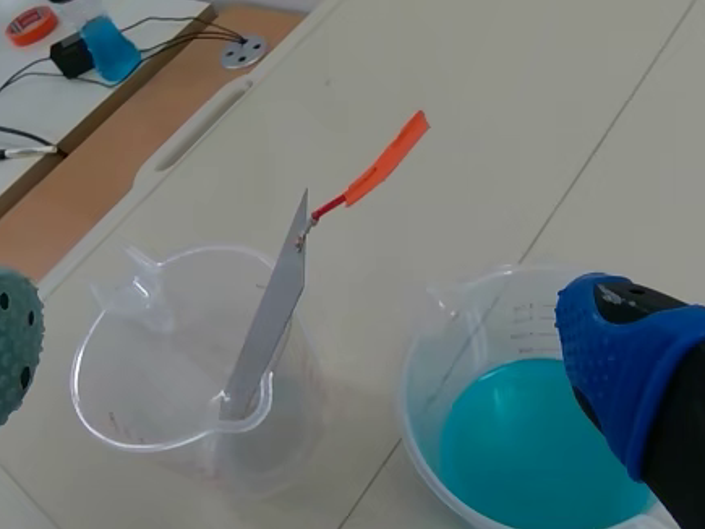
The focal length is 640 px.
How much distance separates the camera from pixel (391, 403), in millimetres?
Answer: Close to 312 mm.
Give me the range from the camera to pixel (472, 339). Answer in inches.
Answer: Somewhere near 9.4 in.
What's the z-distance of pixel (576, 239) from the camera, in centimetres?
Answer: Somewhere near 34.2 cm.
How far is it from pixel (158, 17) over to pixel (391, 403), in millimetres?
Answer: They're about 943 mm apart.
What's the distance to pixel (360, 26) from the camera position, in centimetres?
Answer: Close to 50.7 cm.
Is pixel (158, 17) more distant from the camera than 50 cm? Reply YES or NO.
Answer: YES.
